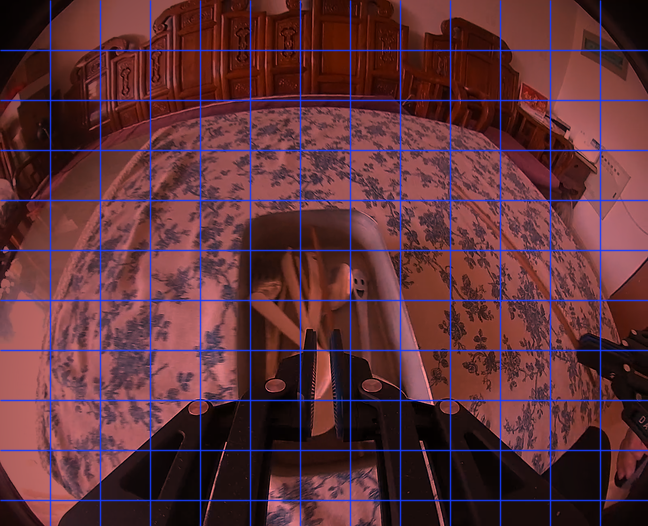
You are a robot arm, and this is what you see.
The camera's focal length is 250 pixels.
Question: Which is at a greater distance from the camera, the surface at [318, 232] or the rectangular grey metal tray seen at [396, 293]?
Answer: The surface at [318, 232].

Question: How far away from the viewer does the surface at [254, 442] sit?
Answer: 5.5cm.

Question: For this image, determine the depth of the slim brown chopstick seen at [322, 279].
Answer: 21.9cm.

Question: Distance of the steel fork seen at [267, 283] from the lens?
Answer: 22.8cm.

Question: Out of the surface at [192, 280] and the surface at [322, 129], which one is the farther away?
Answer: The surface at [322, 129].

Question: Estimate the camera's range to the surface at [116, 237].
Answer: 26.9cm.

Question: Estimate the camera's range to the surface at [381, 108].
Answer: 88.7cm.

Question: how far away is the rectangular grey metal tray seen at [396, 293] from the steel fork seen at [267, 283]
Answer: 11.7cm.

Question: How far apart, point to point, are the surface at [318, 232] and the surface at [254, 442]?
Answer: 21.2cm.

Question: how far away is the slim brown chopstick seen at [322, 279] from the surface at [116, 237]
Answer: 31.2cm.

